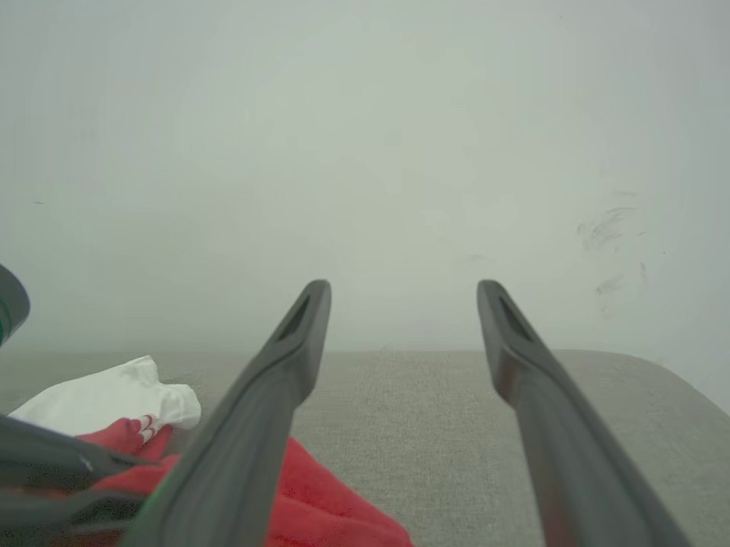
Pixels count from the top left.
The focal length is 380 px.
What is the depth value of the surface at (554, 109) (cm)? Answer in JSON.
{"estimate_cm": 46.9}
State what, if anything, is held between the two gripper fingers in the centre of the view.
Nothing is held between the two central fingers.
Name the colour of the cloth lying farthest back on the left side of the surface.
White
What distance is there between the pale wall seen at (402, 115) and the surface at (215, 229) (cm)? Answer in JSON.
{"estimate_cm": 31.3}
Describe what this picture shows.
Two dark gripper fingers point over a grey surface in front of a pale, scuffed wall, with red and white cloth at the lower left and another dark gripper-like part at the left edge.
